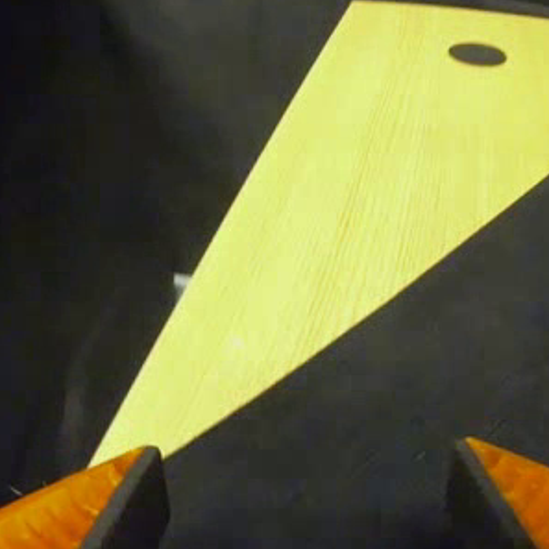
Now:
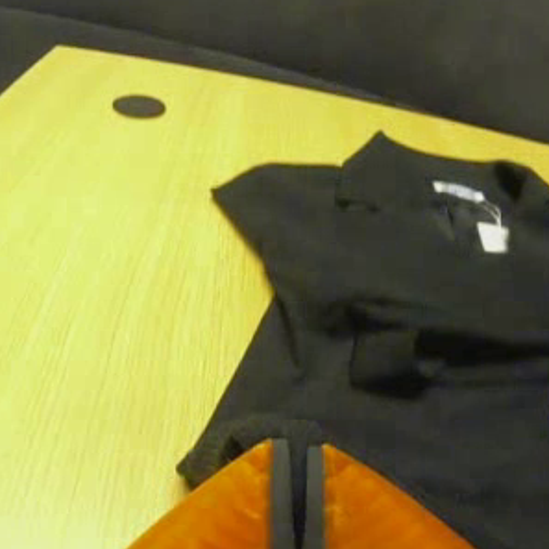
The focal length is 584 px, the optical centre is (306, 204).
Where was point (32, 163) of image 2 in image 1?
[400, 116]
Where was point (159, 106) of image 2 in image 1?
[498, 52]
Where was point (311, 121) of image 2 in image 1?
out of view
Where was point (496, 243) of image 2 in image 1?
out of view
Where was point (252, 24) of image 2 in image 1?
out of view
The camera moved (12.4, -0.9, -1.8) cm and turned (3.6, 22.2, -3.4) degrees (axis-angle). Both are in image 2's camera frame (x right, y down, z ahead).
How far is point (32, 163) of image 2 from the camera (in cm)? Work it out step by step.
Match in image 1: (400, 116)
Lens distortion: too large to triangulate
Estimated depth: about 41.7 cm
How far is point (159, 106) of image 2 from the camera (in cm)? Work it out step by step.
Match in image 1: (498, 52)
Lens distortion: too large to triangulate
Estimated depth: about 54.9 cm
